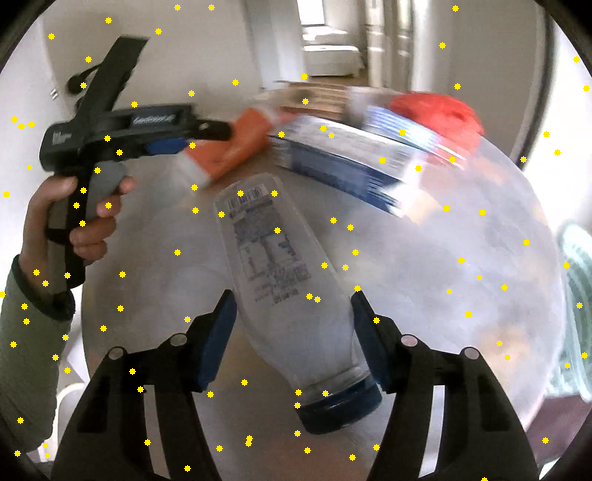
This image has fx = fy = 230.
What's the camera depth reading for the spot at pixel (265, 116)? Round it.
~22 centimeters.
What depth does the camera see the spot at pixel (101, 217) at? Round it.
~14 centimeters.
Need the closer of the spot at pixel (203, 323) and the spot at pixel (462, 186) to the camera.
The spot at pixel (203, 323).
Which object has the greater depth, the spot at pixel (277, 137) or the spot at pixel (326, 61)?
The spot at pixel (326, 61).
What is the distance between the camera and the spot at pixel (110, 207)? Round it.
~14 centimeters.
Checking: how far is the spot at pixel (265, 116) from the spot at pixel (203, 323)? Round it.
~22 centimeters.
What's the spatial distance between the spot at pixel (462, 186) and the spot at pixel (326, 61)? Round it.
~354 centimeters.
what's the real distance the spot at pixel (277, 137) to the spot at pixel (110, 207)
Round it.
~16 centimeters.
